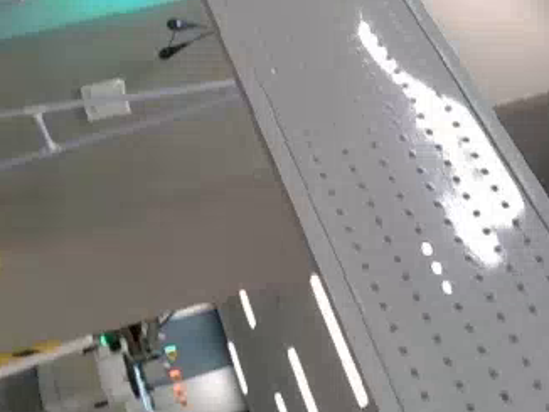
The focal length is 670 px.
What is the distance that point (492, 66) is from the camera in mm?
1915

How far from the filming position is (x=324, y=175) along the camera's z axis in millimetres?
527

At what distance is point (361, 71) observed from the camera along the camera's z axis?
0.582 m

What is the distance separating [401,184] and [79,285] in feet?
5.019

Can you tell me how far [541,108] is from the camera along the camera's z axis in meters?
1.923

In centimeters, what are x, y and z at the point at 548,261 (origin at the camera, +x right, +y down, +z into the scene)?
(19.9, 4.0, 50.7)

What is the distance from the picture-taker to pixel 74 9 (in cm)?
197.1

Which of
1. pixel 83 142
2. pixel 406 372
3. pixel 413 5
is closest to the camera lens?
pixel 406 372

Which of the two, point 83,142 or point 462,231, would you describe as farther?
point 83,142

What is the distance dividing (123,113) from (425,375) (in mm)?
1488

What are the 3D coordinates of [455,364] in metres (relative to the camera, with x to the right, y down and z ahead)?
(0.120, 0.106, 0.461)

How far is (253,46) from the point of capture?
23.03 inches

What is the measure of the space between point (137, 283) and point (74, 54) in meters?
0.712

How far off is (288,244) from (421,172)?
161.7 cm

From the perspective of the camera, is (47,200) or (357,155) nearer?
(357,155)

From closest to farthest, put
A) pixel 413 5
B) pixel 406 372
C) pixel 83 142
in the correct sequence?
pixel 406 372 < pixel 413 5 < pixel 83 142

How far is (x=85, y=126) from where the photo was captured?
5.801ft

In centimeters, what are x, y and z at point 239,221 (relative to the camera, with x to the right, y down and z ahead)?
(-10.1, 4.3, 189.6)

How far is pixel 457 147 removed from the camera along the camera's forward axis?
0.552m

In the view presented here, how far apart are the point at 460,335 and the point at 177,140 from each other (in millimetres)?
1360

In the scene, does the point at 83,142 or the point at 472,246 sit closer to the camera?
the point at 472,246

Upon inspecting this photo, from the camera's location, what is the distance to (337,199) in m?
0.515

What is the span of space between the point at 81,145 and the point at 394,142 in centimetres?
133.6
